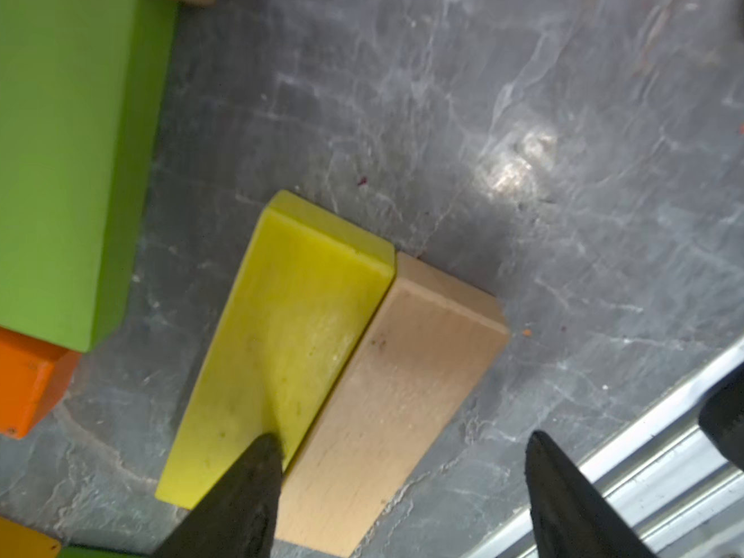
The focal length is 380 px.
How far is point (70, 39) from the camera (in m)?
0.064
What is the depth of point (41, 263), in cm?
8.0
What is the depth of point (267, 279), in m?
0.080
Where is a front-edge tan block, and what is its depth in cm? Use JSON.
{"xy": [418, 350], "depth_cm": 8.7}
